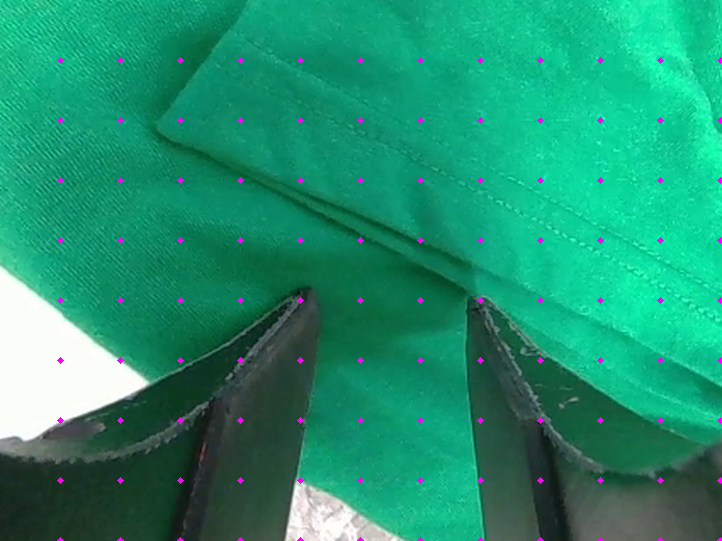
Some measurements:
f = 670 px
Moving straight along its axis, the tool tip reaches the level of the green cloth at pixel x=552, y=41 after 4.5 cm.
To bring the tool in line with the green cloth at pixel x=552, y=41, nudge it right.
